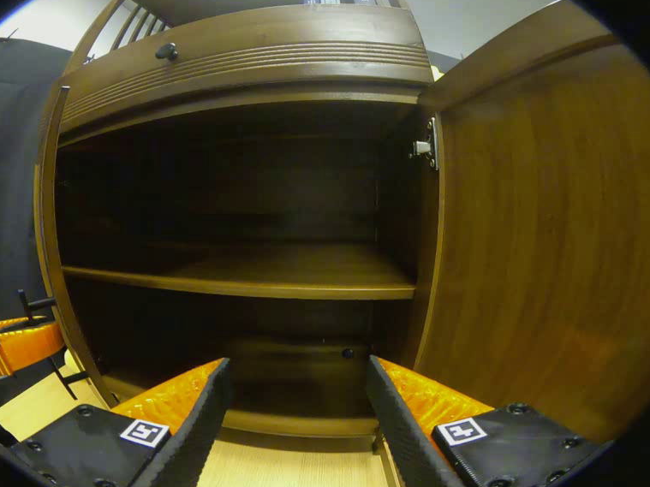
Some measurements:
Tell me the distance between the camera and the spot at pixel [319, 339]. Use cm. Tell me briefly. 64.3cm, roughly.
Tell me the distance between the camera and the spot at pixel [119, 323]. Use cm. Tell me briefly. 44.6cm, roughly.
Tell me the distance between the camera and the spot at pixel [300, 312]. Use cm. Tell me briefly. 64.5cm, roughly.
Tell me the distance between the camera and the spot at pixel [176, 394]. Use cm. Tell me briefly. 9.1cm, roughly.
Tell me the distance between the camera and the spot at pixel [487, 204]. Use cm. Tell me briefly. 15.9cm, roughly.
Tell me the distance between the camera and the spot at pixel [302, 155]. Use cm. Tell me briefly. 57.9cm, roughly.
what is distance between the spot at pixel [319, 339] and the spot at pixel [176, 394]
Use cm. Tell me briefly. I'd say 58.7cm.
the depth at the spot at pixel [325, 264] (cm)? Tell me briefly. Its depth is about 37.4cm.
